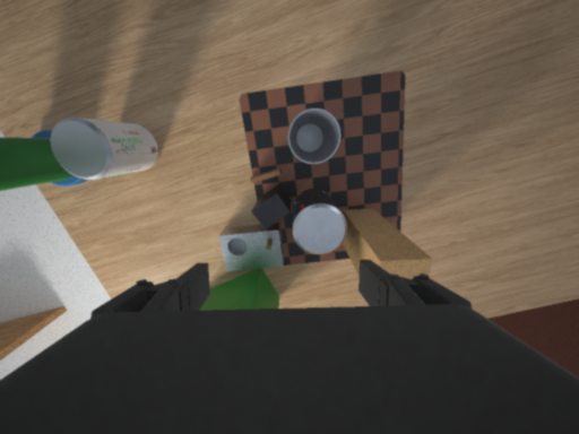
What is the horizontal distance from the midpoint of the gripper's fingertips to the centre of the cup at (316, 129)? 9.6 cm
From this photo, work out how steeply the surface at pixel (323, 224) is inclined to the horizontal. 0 degrees
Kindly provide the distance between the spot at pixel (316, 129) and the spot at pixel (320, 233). 17.0 cm
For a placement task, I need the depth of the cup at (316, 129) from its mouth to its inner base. 7.9 cm
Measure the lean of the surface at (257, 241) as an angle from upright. 90 degrees
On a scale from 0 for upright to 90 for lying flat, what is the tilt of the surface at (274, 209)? 90 degrees
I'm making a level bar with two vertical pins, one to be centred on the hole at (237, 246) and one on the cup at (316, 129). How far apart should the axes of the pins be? 21.7 cm
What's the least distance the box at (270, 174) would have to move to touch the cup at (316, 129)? 3.9 cm
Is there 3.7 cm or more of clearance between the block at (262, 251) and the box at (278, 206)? Nope
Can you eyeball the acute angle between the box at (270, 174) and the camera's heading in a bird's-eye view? 71 degrees
